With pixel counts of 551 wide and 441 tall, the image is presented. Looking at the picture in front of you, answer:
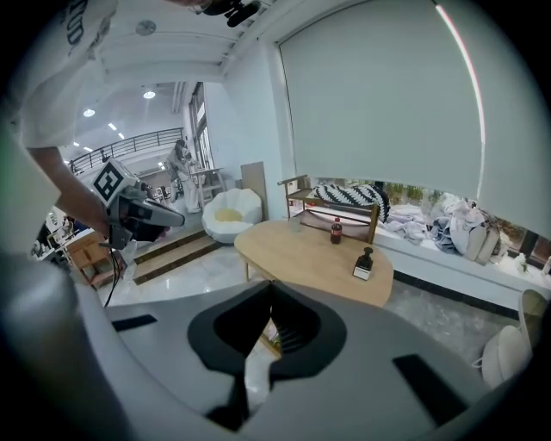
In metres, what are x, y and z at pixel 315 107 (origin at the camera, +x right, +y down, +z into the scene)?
(0.417, -1.095, 1.023)

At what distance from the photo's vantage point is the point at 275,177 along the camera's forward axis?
1.530 meters

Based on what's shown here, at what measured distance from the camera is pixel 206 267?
1.331 meters

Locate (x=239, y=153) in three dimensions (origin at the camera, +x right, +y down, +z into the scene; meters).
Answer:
(-0.546, -1.051, 1.965)

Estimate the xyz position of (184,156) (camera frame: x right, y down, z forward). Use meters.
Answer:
(-1.708, -1.195, 2.093)

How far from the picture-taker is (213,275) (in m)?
1.217

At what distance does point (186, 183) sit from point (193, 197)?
32.2cm

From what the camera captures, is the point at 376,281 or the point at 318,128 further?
the point at 318,128

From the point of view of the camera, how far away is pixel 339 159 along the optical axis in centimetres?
107.8

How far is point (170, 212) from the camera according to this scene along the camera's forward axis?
216 millimetres

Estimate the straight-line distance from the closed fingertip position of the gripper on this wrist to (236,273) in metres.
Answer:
1.271

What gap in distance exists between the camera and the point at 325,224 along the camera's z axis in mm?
1003

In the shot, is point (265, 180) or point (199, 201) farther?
point (199, 201)

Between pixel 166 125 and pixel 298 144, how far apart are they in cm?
688.1

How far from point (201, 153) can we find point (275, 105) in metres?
4.617

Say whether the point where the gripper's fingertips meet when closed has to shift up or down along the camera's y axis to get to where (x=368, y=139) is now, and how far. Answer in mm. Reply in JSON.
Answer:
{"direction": "up", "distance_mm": 688}

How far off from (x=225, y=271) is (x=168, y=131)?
7054 millimetres

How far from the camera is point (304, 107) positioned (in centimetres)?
110.4

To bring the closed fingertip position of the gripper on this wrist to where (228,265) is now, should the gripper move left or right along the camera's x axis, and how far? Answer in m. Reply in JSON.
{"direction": "left", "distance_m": 0.480}

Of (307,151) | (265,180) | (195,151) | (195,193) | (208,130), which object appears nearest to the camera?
(307,151)

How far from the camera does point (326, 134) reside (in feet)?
3.505

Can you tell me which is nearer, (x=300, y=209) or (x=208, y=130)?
(x=300, y=209)

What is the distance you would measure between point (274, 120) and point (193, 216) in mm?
2152

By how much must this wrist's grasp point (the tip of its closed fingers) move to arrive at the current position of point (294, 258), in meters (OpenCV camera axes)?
(0.123, 0.165, 0.570)

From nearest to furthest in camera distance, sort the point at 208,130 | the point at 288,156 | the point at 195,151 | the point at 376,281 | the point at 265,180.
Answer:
the point at 376,281
the point at 288,156
the point at 265,180
the point at 208,130
the point at 195,151

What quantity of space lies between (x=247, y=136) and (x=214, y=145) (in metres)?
1.497

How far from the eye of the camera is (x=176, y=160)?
1.997m
